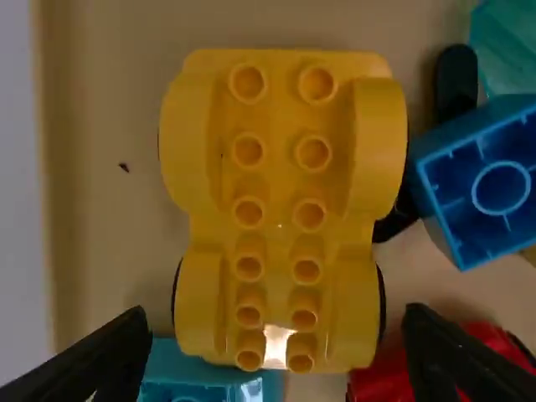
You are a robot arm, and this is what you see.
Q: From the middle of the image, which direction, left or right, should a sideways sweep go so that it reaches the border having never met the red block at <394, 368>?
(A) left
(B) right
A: (A)
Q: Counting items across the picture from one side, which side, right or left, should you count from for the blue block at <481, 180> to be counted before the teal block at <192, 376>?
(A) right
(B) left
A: (A)
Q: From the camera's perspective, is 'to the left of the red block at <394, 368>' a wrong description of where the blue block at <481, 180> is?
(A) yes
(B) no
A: (A)
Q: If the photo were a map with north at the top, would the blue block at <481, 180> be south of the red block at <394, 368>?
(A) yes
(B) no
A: (B)
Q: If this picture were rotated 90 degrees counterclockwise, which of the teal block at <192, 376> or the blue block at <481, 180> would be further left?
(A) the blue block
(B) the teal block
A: (A)
